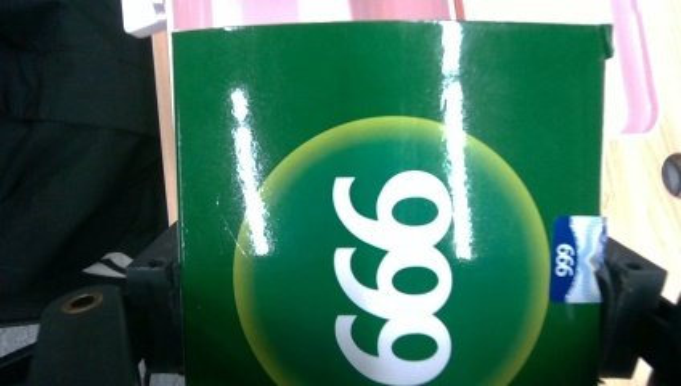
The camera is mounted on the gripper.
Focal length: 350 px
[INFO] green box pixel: (386, 200)
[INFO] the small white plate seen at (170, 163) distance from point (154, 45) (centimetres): not in the image
